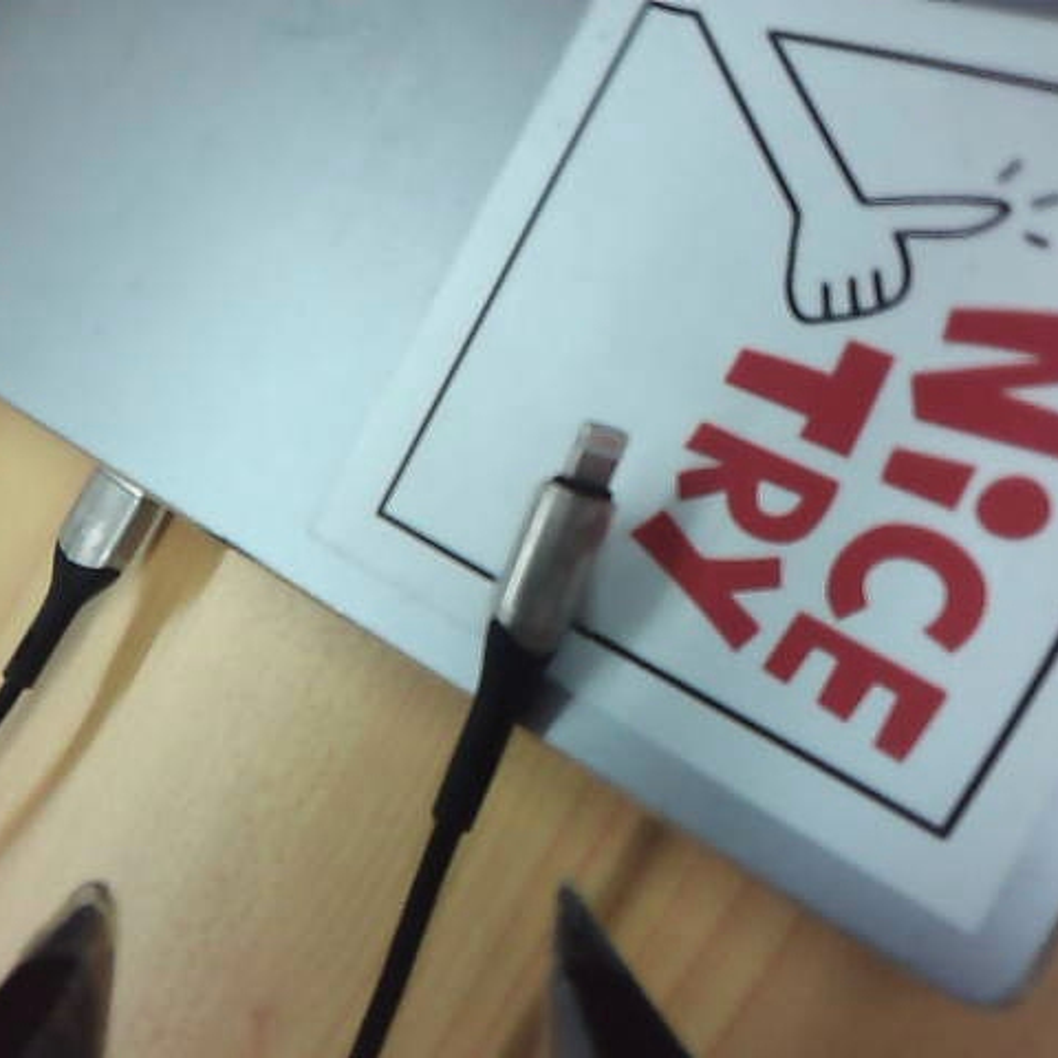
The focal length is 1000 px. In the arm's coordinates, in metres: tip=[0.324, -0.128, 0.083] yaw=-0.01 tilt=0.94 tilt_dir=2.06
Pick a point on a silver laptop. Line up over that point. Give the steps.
Silver laptop: pixel (247, 221)
Spot straight below the gripper: (549, 904)
Error right in the image ≈ -0.037 m
Error up in the image ≈ 0.102 m
Image right, in the arm's axes = (cos(yaw), sin(yaw)) = (cos(-0.01), sin(-0.01)) = (1.000, -0.010)
Image up, in the arm's axes = (-sin(yaw), cos(yaw)) = (0.010, 1.000)
Move = error right * image right + error up * image up = -0.037 * (1.000, -0.010) + 0.102 * (0.010, 1.000) = (-0.036, 0.102) m
New position = tip + move = (0.324, -0.128) + (-0.036, 0.102) = (0.288, -0.026) m
Distance to move = sqrt((-0.036)^2 + 0.102^2) = 0.108 m
Lined up to begin with (within 0.02 m)? 0.108 >= 0.02, so no
